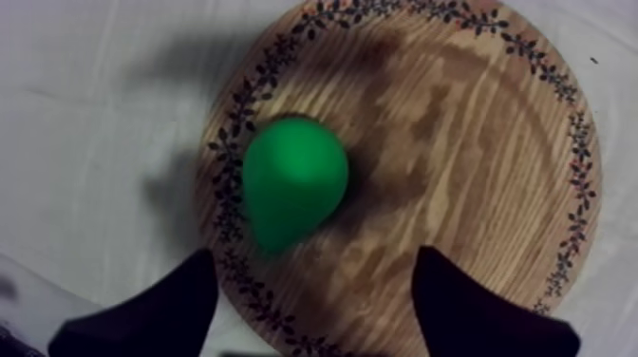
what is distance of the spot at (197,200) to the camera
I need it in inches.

9 inches

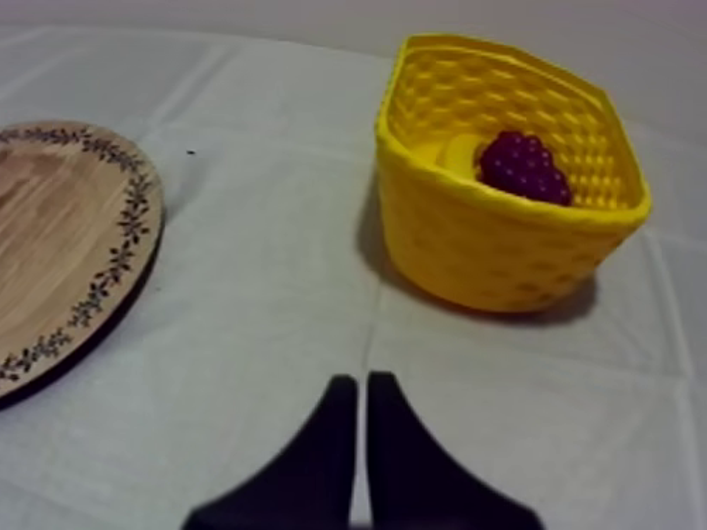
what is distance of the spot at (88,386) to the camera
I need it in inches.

11 inches

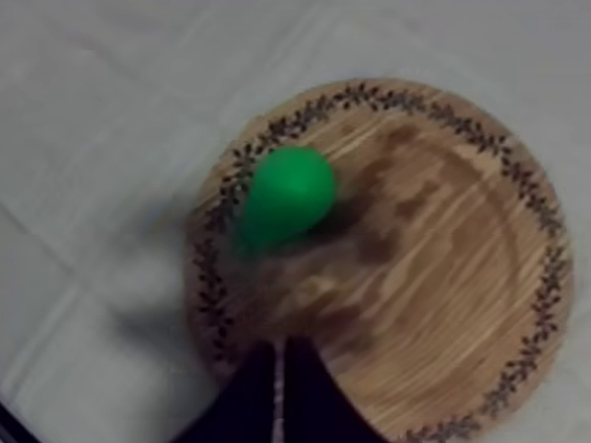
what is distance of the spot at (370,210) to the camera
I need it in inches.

17 inches

